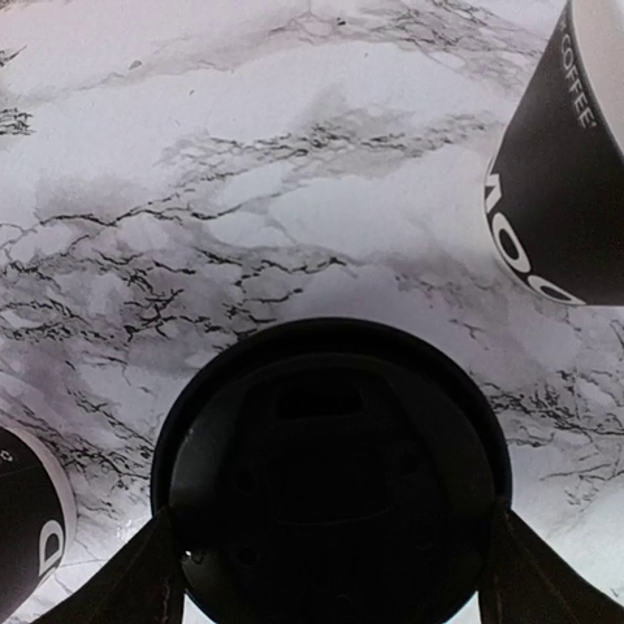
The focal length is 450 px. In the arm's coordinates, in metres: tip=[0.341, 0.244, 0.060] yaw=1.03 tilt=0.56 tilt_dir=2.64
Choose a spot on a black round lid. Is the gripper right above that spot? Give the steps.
Black round lid: pixel (332, 468)
Going straight down, the gripper lands at: (330, 535)
Error right in the image ≈ 0.000 m
Error up in the image ≈ 0.019 m
Image right, in the arm's axes = (cos(yaw), sin(yaw)) = (cos(1.03), sin(1.03)) = (0.515, 0.857)
Image up, in the arm's axes = (-sin(yaw), cos(yaw)) = (-0.857, 0.515)
Move = error right * image right + error up * image up = 0.000 * (0.515, 0.857) + 0.019 * (-0.857, 0.515) = (-0.016, 0.010) m
Target = tip + move = (0.341, 0.244) + (-0.016, 0.010) = (0.325, 0.254) m
Distance to move = sqrt((-0.016)^2 + 0.010^2) = 0.019 m
Lined up (within 0.02 m)? 0.019 < 0.02, so yes
